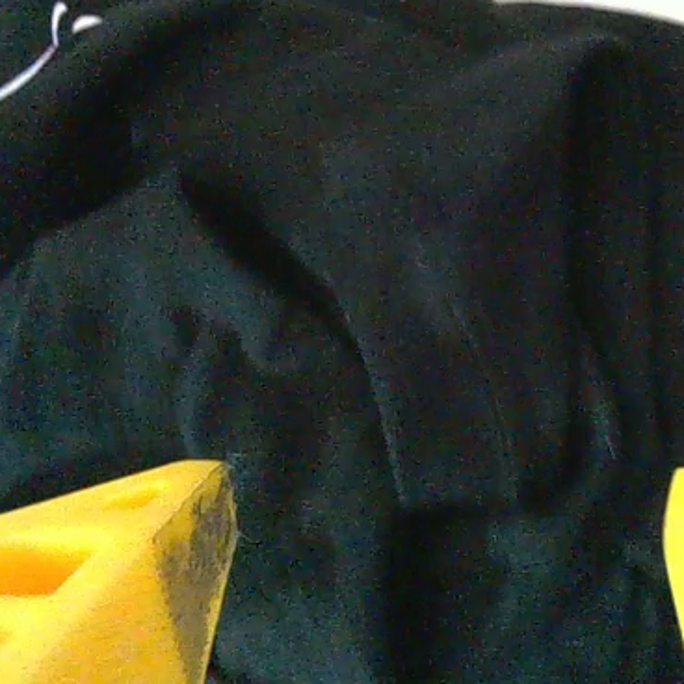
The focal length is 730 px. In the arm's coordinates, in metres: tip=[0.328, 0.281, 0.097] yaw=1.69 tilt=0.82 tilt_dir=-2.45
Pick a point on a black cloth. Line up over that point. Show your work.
Black cloth: pixel (569, 320)
Where the gripper would land: (609, 457)
Error right in the picture ≈ -0.006 m
Error up in the picture ≈ 0.028 m
Picture right, in the arm's axes = (cos(yaw), sin(yaw)) = (cos(1.69), sin(1.69)) = (-0.119, 0.993)
Picture up, in the arm's axes = (-sin(yaw), cos(yaw)) = (-0.993, -0.119)
Move = error right * picture right + error up * picture up = -0.006 * (-0.119, 0.993) + 0.028 * (-0.993, -0.119) = (-0.027, -0.009) m
Target = tip + move = (0.328, 0.281) + (-0.027, -0.009) = (0.301, 0.272) m
Distance to move = sqrt((-0.027)^2 + (-0.009)^2) = 0.028 m
Lined up to begin with (within 0.02 m)? 0.028 >= 0.02, so no
